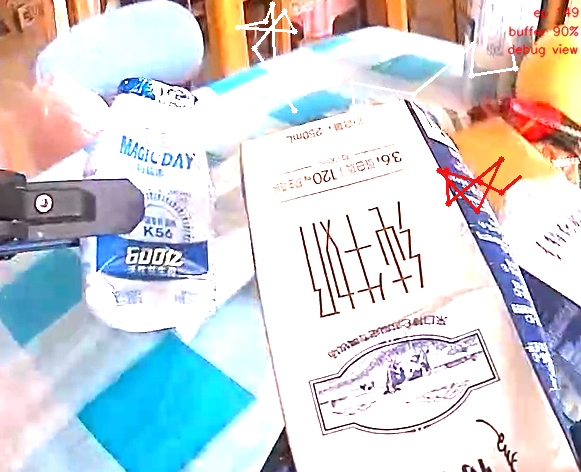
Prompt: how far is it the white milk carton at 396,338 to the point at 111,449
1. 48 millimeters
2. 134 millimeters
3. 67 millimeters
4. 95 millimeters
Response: 2.

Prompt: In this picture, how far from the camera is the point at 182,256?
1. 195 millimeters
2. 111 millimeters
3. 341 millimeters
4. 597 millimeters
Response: 1.

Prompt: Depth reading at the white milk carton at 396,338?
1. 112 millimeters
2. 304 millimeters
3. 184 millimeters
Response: 1.

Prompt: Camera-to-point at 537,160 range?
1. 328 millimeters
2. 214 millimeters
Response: 2.

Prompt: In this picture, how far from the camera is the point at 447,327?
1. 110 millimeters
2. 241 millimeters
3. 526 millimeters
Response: 1.

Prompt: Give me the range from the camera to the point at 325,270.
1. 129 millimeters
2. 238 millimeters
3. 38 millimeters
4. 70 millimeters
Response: 1.

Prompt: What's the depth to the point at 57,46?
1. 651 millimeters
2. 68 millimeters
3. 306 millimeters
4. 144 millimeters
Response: 1.

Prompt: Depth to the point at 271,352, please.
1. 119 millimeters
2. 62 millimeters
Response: 1.

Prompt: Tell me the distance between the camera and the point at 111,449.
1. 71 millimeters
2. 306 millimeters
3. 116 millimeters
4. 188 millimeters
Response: 4.

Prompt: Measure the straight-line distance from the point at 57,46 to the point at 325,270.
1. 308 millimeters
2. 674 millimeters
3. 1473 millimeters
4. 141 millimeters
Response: 2.

